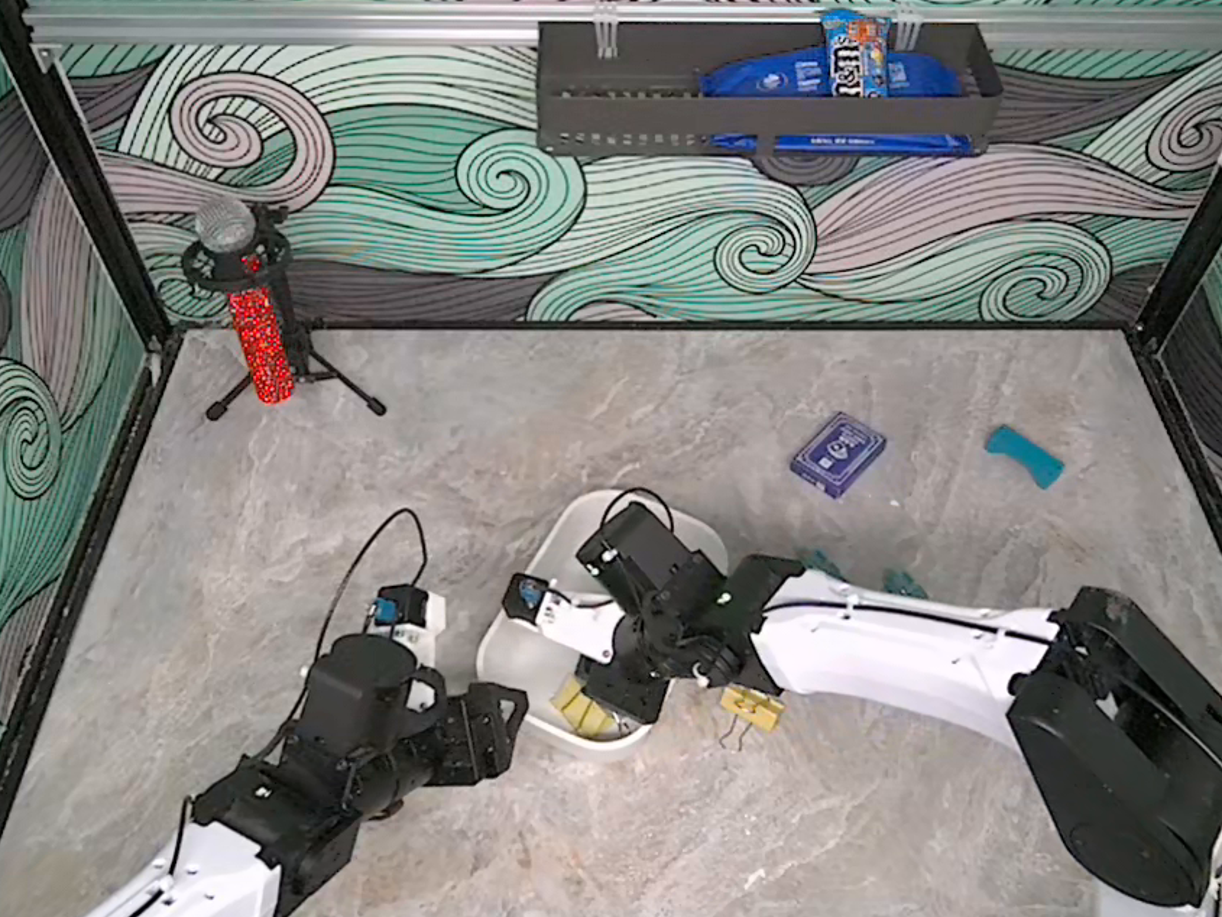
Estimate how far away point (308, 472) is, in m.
1.106
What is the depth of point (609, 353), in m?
1.215
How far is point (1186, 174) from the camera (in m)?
1.118
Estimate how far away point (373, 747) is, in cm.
67.1
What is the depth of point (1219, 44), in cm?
100.0
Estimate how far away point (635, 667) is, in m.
0.780
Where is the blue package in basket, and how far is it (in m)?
(859, 60), 0.918 m
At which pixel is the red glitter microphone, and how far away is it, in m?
(266, 359), 1.042 m
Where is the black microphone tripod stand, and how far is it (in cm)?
(261, 266), 95.5 cm
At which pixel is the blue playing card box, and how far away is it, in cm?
(833, 457), 109.0 cm
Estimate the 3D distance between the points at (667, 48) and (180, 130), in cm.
51.1
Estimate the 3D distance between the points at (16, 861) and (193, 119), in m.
0.700
